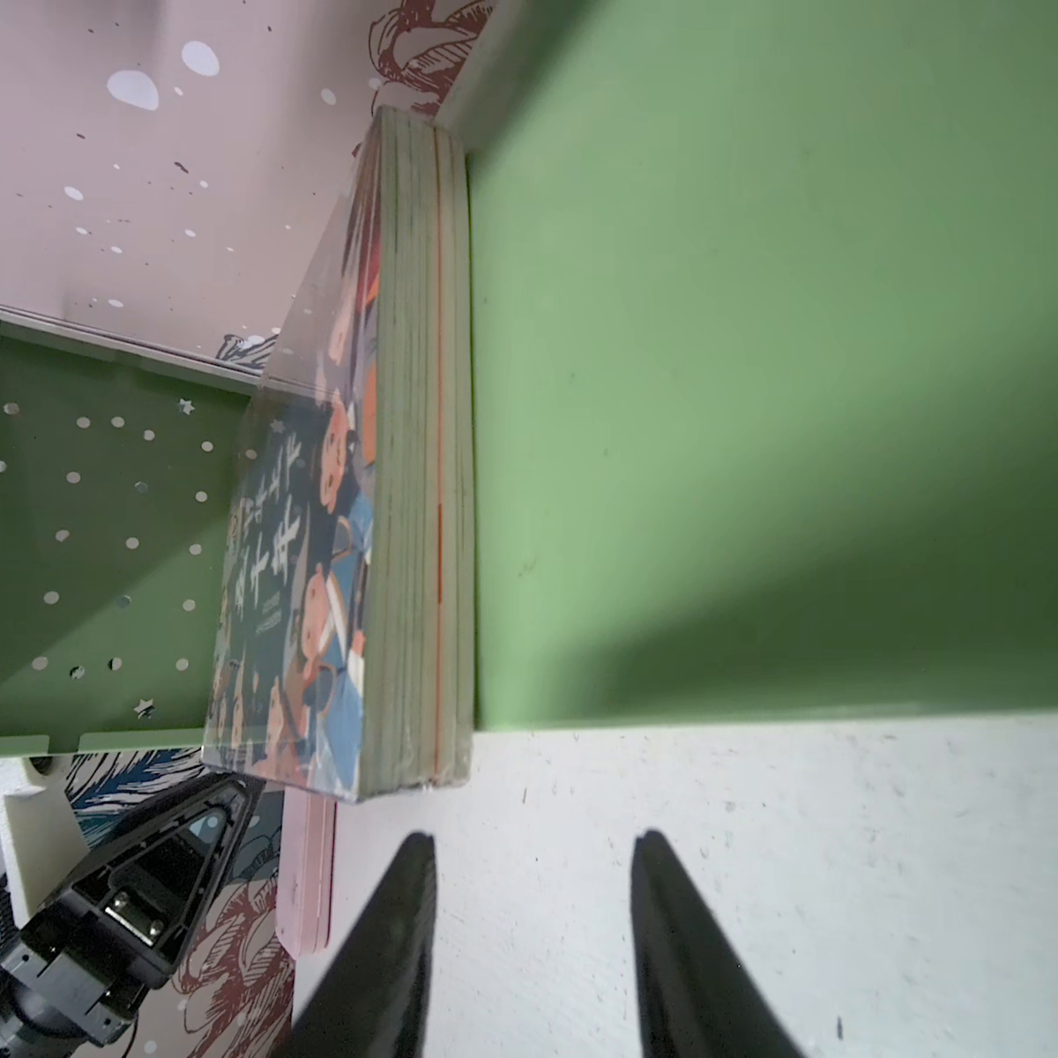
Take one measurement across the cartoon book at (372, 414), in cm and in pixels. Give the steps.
Physical span ~ 17.2 cm
Edge pixels: (332, 796), (405, 113)
Span in pixels = sqrt((405 - 332)**2 + (796 - 113)**2) = 687 px
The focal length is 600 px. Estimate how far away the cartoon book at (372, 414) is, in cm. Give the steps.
Depth = focal length * physical span / span in pixels = 600 * 17.2 / 687 = 15.0 cm
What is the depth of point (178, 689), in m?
0.317
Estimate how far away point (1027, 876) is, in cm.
15.0
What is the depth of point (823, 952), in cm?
18.8
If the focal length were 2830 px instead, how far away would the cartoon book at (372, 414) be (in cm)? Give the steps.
Depth = focal length * physical span / span in pixels = 2830 * 17.2 / 687 = 70.9 cm
